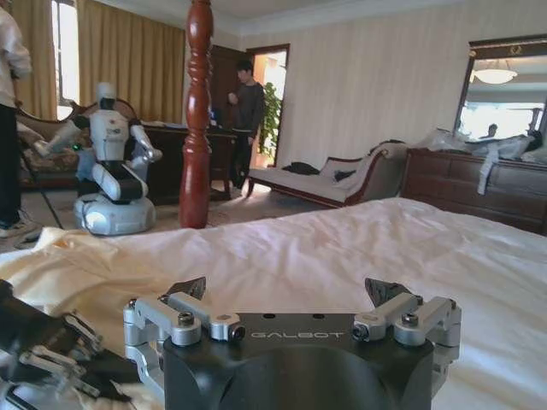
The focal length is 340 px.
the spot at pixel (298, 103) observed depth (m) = 4.66
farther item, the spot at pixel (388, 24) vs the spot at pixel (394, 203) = spot at pixel (388, 24)
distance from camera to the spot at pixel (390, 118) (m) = 3.75
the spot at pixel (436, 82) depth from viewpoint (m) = 3.37
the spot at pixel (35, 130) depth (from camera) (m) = 3.73
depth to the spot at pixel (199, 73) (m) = 1.02
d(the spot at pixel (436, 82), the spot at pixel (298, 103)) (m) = 1.83
